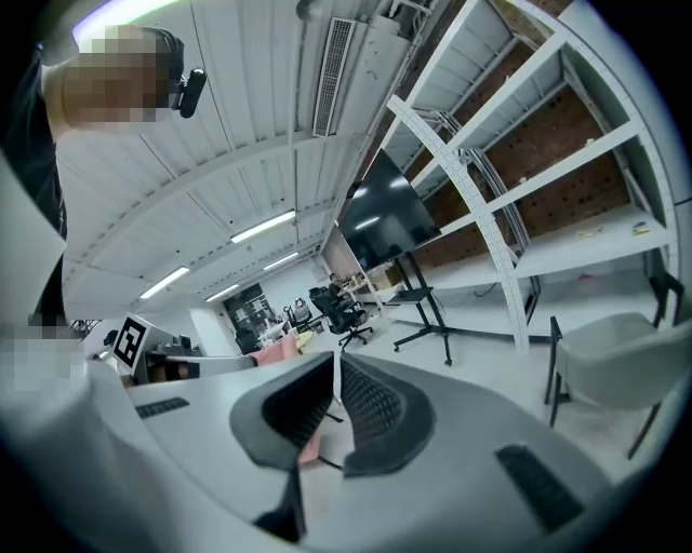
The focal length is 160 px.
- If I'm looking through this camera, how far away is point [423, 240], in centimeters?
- In camera coordinates, point [423, 240] has a depth of 101 cm.
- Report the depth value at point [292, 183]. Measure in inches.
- The z-distance from the camera to point [292, 183] is 93 in.
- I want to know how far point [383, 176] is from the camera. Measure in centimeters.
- From the lens, point [383, 176] is about 104 cm away.
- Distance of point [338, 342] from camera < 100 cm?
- no
